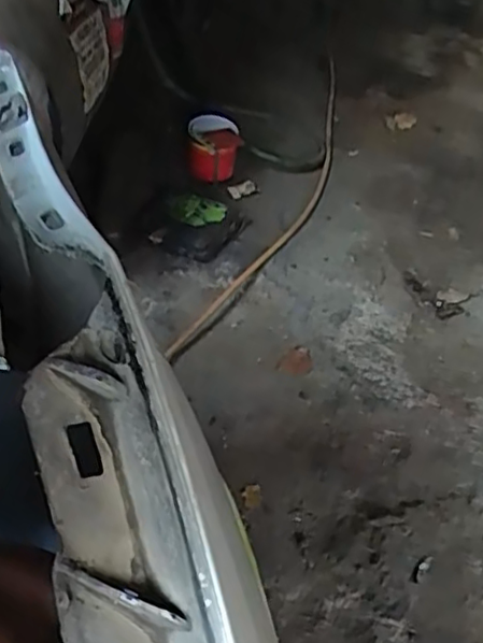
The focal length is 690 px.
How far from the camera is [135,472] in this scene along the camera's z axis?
187mm

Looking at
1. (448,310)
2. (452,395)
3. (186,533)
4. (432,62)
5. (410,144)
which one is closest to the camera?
(186,533)

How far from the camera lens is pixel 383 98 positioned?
1.307 metres

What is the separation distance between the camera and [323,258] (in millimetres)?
945

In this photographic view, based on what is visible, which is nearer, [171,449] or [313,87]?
[171,449]

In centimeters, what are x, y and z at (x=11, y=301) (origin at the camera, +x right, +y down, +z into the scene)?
(-14.8, -1.3, 43.8)

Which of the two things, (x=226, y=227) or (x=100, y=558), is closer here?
(x=100, y=558)

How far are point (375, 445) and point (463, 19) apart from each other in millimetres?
1228

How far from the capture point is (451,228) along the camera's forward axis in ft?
3.432

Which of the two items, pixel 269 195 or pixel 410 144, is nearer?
pixel 269 195

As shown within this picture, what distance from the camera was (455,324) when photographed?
90.9 centimetres

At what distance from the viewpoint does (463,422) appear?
785 mm

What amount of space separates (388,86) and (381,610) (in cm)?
102.1

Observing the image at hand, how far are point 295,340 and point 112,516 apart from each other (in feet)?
2.259

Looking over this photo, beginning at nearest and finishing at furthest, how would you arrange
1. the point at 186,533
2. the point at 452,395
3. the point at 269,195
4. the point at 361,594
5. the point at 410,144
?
the point at 186,533, the point at 361,594, the point at 452,395, the point at 269,195, the point at 410,144

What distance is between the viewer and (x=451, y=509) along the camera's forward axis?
699 mm

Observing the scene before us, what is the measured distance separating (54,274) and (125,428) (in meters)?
0.238

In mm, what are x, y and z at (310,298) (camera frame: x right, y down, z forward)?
(89, -29, 896)

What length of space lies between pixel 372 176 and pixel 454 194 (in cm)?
13.1

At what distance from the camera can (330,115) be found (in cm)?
123.7

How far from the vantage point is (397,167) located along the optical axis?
112.0cm

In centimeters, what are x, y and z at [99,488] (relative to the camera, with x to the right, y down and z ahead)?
(-3.9, 4.6, 18.5)

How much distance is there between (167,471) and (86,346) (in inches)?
1.86
